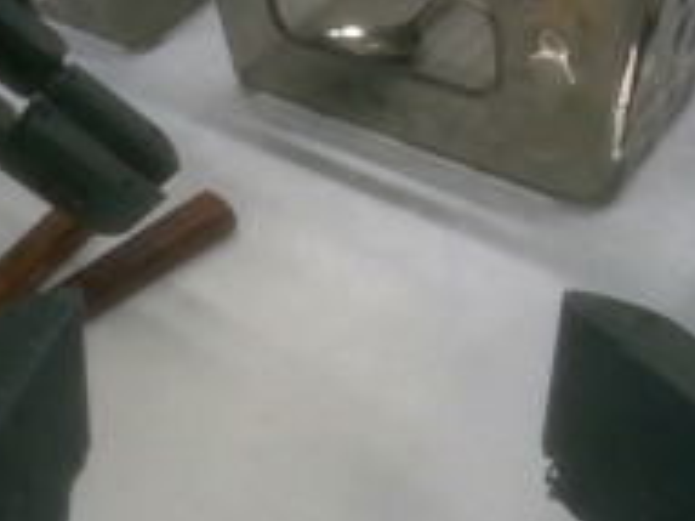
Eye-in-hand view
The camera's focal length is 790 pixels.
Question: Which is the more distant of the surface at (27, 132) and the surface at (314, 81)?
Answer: The surface at (314, 81)

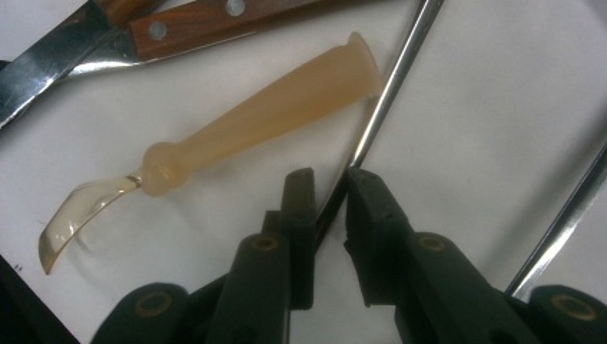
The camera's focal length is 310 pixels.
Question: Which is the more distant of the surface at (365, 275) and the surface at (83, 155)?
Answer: The surface at (83, 155)

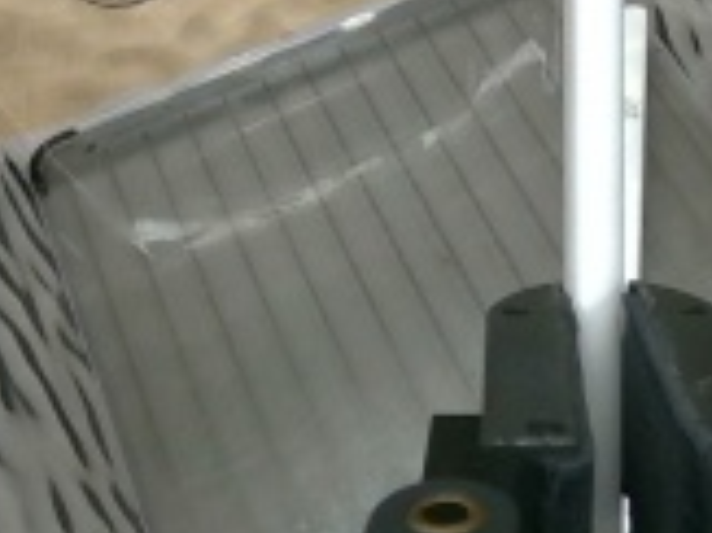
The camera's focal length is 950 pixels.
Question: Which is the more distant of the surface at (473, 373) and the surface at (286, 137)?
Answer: The surface at (286, 137)

